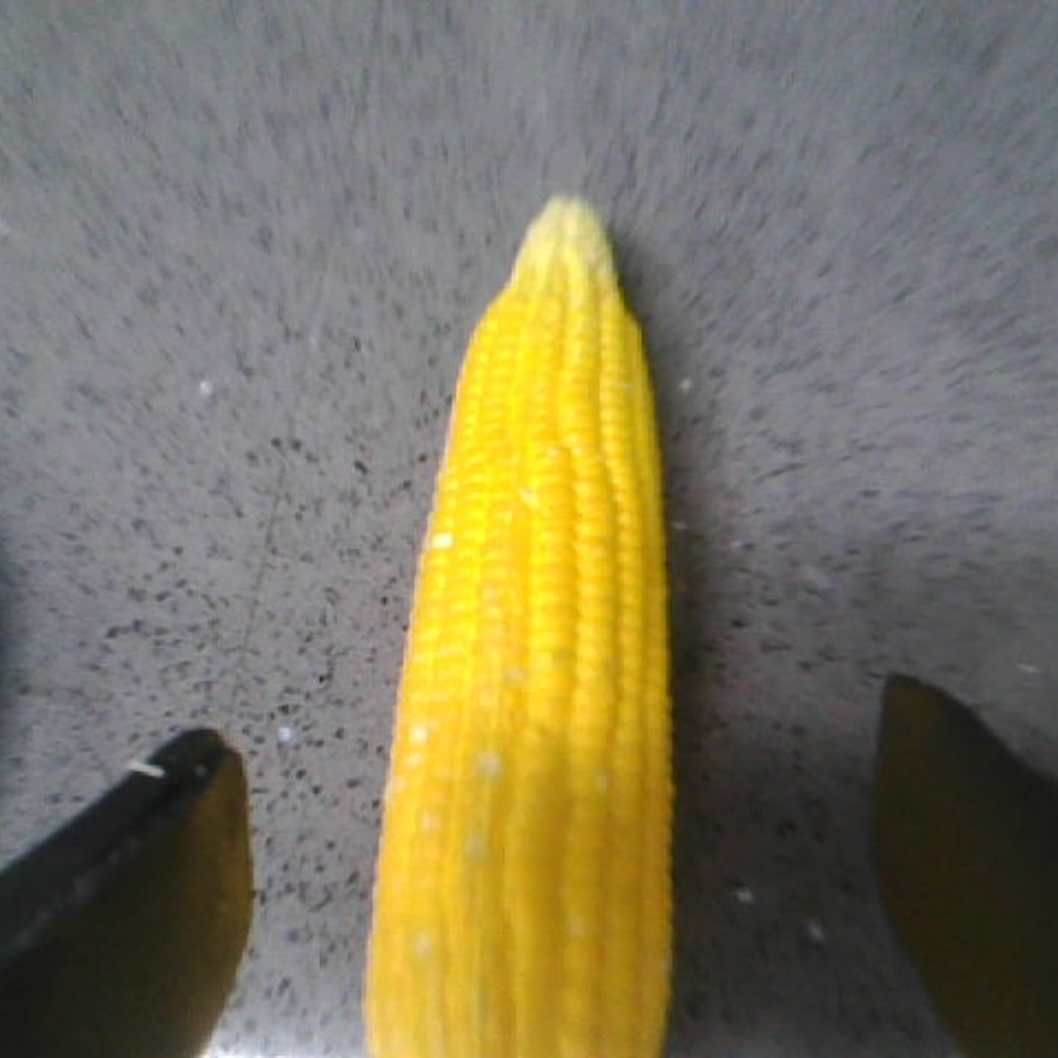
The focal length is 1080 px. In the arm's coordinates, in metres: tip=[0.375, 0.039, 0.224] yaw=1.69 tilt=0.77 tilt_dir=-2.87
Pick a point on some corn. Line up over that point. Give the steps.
Corn: pixel (521, 902)
Where the gripper would land: (633, 857)
Gap right in the picture ≈ -0.017 m
Gap up in the picture ≈ -0.007 m
Picture right, in the arm's axes = (cos(yaw), sin(yaw)) = (cos(1.69), sin(1.69)) = (-0.119, 0.993)
Picture up, in the arm's axes = (-sin(yaw), cos(yaw)) = (-0.993, -0.119)
Move = gap right × picture right + gap up × picture up = -0.017 × (-0.119, 0.993) + (-0.007) × (-0.993, -0.119) = (0.009, -0.016) m
New position = tip + move = (0.375, 0.039) + (0.009, -0.016) = (0.384, 0.023) m
Distance to move = √(0.009² + (-0.016)²) = 0.018 m
Lined up before the move (within 0.02 m)? 0.018 < 0.02, so yes
